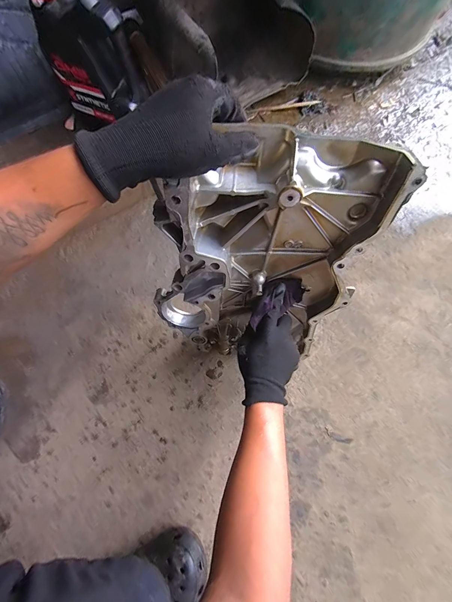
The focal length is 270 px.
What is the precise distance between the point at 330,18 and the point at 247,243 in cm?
78.2

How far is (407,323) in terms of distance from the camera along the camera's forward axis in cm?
58.7

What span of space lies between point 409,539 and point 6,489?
2.380 feet

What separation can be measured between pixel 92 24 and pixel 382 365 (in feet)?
3.00

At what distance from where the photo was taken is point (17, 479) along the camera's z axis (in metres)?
0.49

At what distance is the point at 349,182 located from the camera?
290mm

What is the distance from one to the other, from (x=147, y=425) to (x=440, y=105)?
1.20 metres

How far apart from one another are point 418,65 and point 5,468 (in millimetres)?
1551

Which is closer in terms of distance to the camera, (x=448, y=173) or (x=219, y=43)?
(x=448, y=173)

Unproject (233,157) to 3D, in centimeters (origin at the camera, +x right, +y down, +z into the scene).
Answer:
(0.7, -13.1, 24.3)

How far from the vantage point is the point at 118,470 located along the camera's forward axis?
1.625ft

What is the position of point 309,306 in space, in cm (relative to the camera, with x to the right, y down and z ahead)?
(13.8, 1.0, 44.3)

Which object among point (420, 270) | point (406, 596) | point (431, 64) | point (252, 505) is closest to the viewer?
point (252, 505)

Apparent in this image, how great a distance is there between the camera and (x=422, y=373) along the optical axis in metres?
0.56

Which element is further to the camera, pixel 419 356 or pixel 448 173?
pixel 448 173

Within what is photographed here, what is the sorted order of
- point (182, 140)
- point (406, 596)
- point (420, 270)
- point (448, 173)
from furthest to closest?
point (448, 173) > point (420, 270) > point (406, 596) > point (182, 140)

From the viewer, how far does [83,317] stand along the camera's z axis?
23.32 inches

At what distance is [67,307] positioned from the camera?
604 millimetres

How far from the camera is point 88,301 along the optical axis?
603 mm

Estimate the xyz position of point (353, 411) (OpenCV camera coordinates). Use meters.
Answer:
(0.253, 0.220, 0.530)

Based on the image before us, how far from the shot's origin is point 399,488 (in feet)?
1.61

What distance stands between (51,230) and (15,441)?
505 millimetres

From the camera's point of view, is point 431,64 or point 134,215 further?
point 431,64
